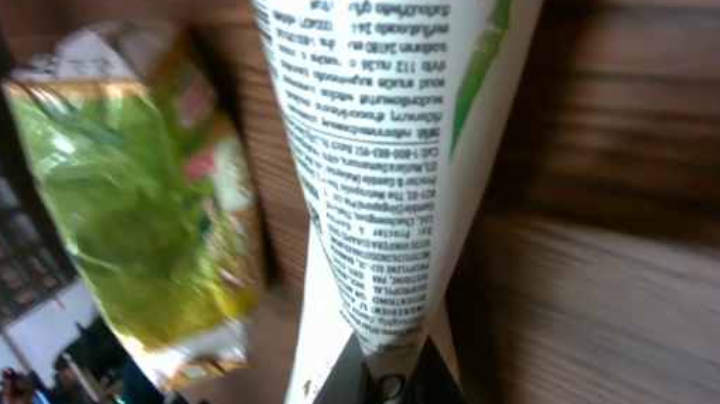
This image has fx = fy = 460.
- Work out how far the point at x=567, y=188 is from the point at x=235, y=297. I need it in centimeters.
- 13 centimeters
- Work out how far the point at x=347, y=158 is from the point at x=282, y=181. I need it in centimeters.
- 11 centimeters
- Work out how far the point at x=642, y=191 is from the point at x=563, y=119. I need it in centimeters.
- 2 centimeters
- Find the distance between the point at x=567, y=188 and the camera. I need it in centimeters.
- 9 centimeters.
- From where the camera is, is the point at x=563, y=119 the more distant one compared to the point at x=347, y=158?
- yes
